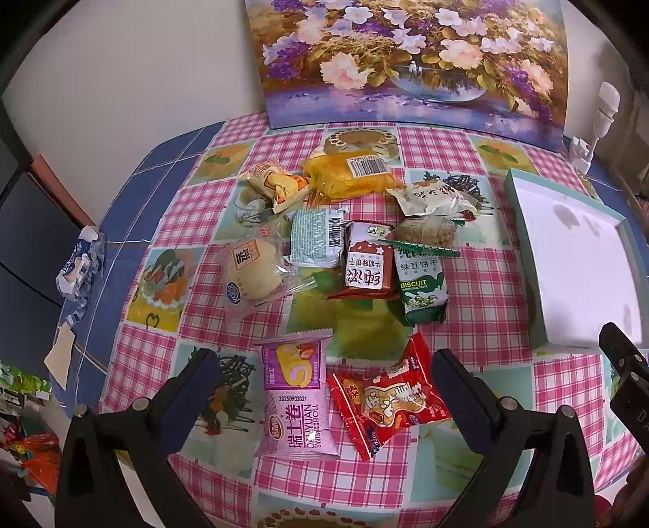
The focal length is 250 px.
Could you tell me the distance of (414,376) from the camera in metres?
0.148

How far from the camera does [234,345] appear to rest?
223 millimetres

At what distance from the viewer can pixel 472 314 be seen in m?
0.196

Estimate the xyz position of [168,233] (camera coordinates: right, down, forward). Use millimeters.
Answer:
(-235, -68, 322)

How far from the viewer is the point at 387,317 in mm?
211

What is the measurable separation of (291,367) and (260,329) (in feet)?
0.228

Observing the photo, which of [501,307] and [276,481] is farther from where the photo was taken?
[501,307]

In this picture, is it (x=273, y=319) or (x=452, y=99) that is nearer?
(x=273, y=319)

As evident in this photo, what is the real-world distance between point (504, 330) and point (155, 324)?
1.243 feet

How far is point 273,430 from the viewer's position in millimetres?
147

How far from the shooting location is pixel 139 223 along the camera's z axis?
359 millimetres

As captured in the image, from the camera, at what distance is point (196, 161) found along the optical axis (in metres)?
0.412

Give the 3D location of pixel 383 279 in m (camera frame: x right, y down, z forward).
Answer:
(0.050, 0.000, 0.202)

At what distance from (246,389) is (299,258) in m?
0.130

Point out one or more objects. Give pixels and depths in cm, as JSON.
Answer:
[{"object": "pink roll packet", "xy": [296, 400], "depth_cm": 15.7}, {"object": "desk", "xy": [490, 292], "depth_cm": 20.1}]

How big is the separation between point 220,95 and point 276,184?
16.25 inches

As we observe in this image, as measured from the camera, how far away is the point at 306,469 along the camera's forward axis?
15.7 cm

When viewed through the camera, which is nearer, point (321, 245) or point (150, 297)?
point (321, 245)
